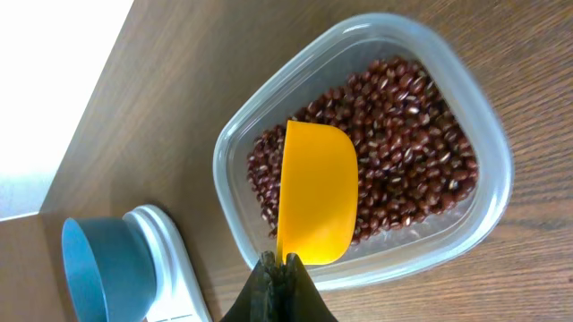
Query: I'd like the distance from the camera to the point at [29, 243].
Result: roughly 947 millimetres
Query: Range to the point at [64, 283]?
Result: roughly 868 millimetres
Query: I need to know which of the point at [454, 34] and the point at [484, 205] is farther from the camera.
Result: the point at [454, 34]
